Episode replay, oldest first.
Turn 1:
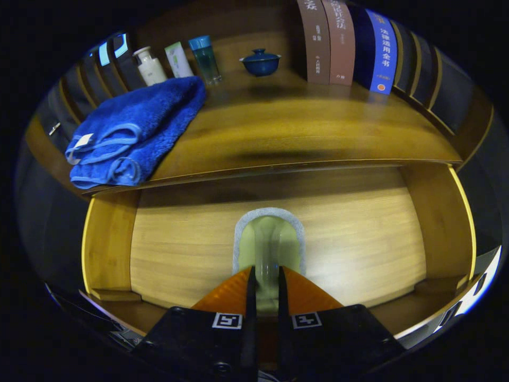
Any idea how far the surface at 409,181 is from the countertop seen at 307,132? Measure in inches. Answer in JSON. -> {"value_in": 8}
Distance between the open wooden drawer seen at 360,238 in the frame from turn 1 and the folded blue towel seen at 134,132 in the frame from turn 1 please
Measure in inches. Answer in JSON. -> {"value_in": 11}
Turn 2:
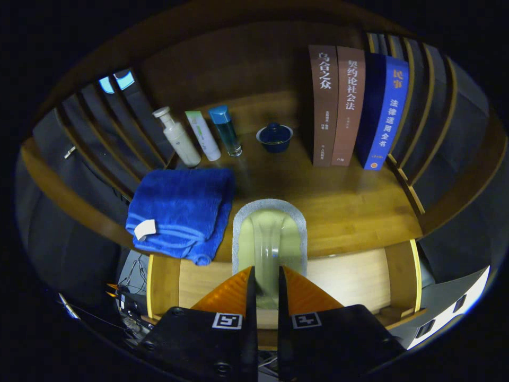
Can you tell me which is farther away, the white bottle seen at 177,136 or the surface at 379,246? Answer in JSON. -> {"value": "white bottle seen at 177,136"}
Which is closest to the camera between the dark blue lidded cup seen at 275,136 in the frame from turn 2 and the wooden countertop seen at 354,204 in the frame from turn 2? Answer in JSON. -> {"value": "wooden countertop"}
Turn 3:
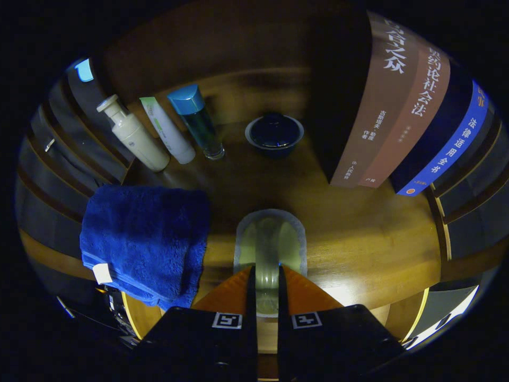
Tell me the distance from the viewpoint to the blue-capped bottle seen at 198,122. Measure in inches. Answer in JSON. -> {"value_in": 7}
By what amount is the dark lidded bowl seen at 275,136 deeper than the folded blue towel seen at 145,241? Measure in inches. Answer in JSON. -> {"value_in": 2}
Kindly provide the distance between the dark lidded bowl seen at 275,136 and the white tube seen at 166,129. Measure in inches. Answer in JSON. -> {"value_in": 6}
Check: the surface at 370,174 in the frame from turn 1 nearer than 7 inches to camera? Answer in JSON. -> {"value": false}
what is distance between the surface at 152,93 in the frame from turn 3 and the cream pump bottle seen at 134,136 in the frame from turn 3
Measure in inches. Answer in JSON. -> {"value_in": 4}
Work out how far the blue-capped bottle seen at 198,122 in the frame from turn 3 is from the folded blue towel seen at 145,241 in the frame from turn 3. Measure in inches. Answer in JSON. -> {"value_in": 6}
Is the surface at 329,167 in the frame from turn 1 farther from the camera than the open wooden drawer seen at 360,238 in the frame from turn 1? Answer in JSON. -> {"value": false}
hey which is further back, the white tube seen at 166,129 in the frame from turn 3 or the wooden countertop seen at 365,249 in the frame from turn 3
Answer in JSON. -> {"value": "white tube"}
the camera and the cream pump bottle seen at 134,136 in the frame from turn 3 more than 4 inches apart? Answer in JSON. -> {"value": true}
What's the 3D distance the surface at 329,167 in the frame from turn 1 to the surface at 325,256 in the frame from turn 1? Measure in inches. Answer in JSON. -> {"value_in": 5}
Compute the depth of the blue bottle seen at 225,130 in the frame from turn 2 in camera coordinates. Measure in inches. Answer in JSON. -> {"value_in": 13}
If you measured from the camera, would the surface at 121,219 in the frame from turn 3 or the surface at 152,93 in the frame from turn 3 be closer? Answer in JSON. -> {"value": "surface at 121,219 in the frame from turn 3"}
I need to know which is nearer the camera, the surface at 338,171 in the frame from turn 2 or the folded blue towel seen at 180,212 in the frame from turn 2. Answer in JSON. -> {"value": "folded blue towel seen at 180,212 in the frame from turn 2"}
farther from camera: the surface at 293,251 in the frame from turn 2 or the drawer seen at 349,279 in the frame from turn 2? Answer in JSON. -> {"value": "drawer seen at 349,279 in the frame from turn 2"}
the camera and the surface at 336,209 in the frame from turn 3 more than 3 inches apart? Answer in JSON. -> {"value": true}
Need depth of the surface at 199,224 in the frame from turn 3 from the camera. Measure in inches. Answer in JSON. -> {"value_in": 7}
